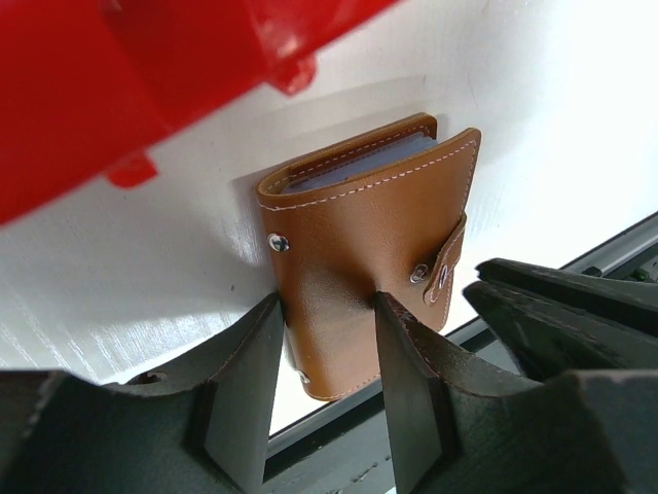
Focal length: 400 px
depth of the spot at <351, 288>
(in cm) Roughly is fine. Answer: 14 centimetres.
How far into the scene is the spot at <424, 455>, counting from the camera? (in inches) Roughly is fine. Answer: 3 inches.
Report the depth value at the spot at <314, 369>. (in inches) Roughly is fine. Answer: 6 inches.
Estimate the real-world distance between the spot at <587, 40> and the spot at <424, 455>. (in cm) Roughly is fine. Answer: 17 centimetres.
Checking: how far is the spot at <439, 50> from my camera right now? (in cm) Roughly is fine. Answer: 13 centimetres.
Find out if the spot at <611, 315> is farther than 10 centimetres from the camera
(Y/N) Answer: Y.
